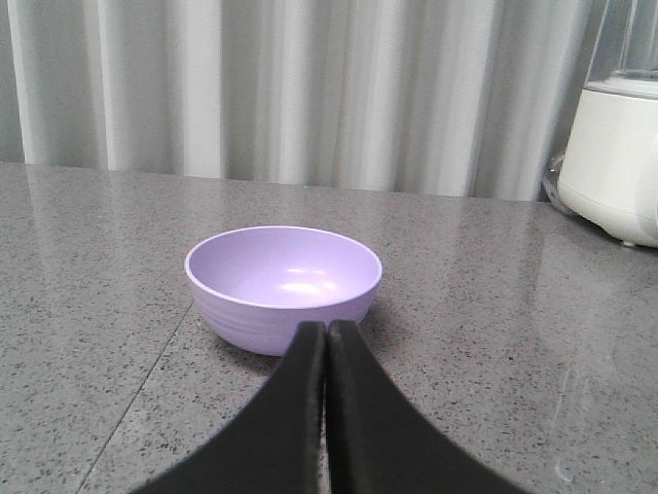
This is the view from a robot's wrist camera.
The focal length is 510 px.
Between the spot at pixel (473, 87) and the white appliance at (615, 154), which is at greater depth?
spot at pixel (473, 87)

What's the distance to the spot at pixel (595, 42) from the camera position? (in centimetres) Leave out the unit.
66.4

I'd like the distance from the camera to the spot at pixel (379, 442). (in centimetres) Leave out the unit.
7.1

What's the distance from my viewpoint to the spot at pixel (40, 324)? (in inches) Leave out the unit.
14.4

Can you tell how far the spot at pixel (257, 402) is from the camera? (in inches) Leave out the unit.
3.2

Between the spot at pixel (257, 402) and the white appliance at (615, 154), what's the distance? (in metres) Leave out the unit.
0.607

